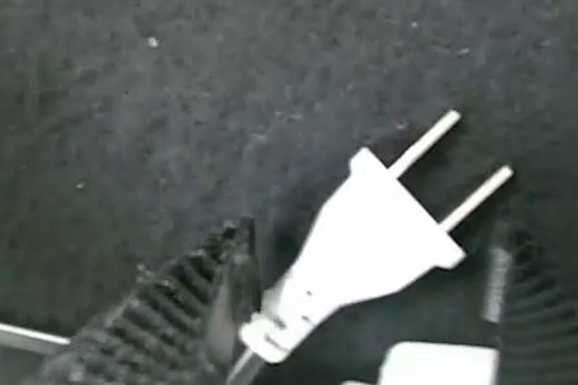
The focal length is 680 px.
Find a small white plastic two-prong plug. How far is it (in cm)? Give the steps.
Location: (372, 240)
Opposite edges: (320, 210), (420, 275)
Span in the image = √((420 - 320)² + (275 - 210)²) = 119 px
Actual span ≈ 2.0 cm
Distance = focal length · actual span / span in the image = 680 · 2.0 / 119 = 11.4 cm
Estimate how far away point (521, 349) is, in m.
0.095
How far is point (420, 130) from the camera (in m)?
0.115
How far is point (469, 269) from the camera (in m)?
0.119
